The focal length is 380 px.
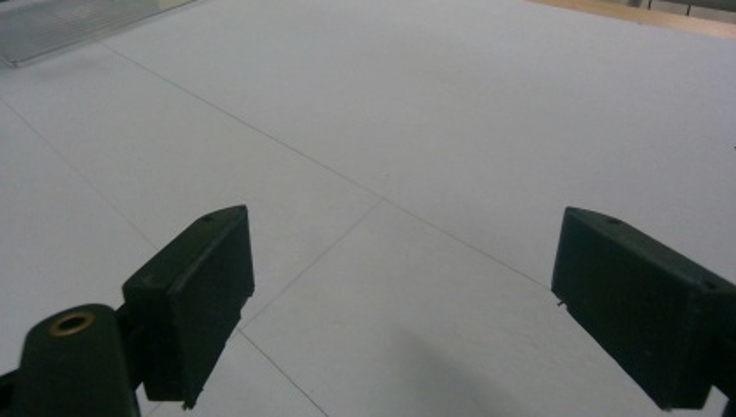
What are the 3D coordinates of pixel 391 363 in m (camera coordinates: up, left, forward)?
(-0.058, -0.009, 0.142)

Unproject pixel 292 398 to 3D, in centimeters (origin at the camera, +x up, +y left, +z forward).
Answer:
(-6.8, 2.7, 13.5)

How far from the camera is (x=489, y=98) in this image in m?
0.26

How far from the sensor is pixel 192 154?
232mm

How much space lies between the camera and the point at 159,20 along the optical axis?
38.6 cm

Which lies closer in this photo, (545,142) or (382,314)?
(382,314)

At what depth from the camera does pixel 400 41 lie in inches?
12.82

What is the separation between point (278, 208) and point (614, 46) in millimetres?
298

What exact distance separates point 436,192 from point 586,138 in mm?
104

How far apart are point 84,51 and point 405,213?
346mm

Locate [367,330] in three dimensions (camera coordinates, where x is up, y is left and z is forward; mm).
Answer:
(-49, 0, 151)

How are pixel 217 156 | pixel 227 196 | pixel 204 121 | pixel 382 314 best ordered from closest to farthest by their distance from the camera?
pixel 382 314 → pixel 227 196 → pixel 217 156 → pixel 204 121

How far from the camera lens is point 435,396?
13.3 cm

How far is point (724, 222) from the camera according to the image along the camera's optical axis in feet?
0.59

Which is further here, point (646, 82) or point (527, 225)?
point (646, 82)

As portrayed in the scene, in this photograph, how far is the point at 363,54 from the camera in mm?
310

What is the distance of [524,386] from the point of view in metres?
0.14

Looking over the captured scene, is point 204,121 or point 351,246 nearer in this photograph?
point 351,246

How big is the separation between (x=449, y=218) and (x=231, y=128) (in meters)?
0.15

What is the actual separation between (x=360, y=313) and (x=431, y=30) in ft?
0.91

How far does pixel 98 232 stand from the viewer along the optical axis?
0.631 feet

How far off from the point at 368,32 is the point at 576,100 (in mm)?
186

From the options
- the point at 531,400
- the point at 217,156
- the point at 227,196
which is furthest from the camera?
the point at 217,156
